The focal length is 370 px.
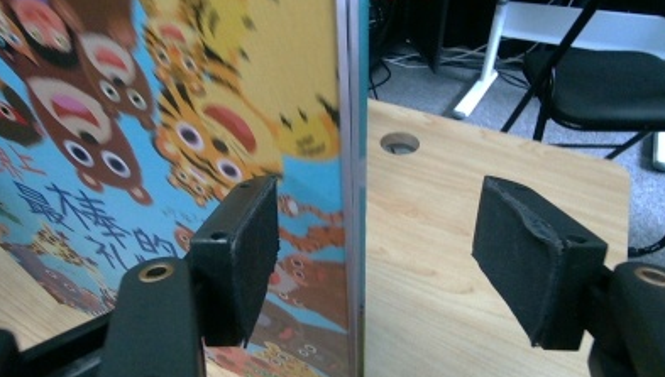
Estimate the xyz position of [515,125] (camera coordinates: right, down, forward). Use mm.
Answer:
(780, -267, 1543)

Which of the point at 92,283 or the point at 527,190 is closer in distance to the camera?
the point at 527,190

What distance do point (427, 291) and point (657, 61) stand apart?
1146mm

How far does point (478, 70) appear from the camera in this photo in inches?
77.38

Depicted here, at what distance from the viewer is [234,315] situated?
69mm

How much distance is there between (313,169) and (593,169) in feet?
1.393

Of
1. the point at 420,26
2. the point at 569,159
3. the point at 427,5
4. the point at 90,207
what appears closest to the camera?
the point at 90,207

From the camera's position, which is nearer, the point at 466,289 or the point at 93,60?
the point at 93,60

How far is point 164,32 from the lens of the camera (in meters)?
0.096

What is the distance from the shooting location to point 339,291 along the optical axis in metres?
0.141

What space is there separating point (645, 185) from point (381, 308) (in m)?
1.379

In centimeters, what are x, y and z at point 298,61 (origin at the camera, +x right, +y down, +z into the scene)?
(-0.8, -3.0, 8.7)

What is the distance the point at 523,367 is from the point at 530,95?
2.771 ft

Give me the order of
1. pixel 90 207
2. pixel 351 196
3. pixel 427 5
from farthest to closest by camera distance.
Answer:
pixel 427 5 → pixel 90 207 → pixel 351 196

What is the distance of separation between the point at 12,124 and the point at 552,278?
197mm

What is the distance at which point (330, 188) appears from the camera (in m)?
0.108

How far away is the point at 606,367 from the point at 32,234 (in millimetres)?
284

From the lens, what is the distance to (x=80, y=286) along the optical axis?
0.861 feet

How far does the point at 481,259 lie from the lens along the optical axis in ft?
0.315

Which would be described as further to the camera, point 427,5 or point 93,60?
point 427,5

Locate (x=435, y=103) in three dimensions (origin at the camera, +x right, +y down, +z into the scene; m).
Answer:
(0.490, -0.401, 1.727)

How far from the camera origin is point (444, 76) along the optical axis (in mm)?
1927

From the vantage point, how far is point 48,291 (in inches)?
12.00
